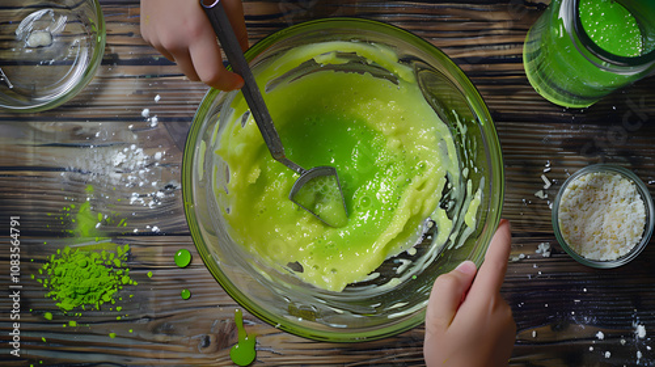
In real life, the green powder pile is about 0.07 meters long.
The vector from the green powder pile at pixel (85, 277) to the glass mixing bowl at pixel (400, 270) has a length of 0.24 meters.
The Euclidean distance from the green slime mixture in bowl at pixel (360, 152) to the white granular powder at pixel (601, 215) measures 0.18 meters.
